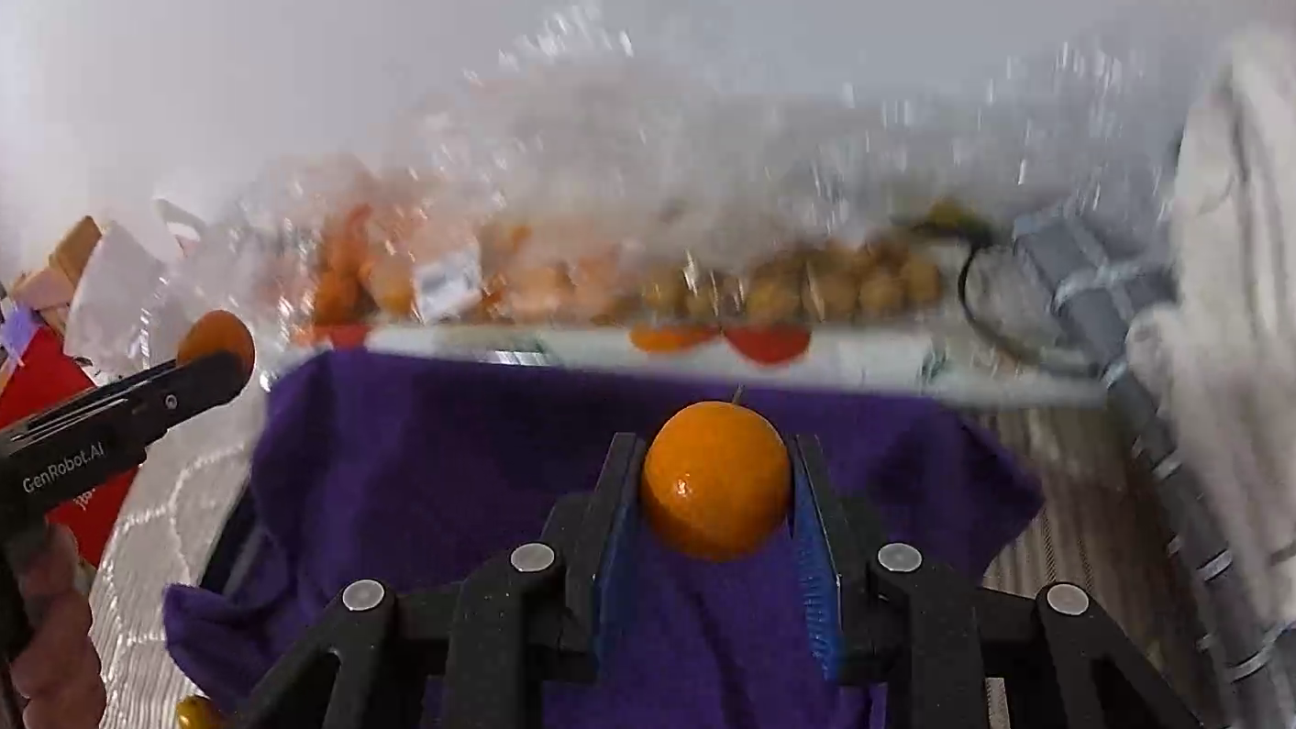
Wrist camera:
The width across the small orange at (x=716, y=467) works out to 1.1 inches.
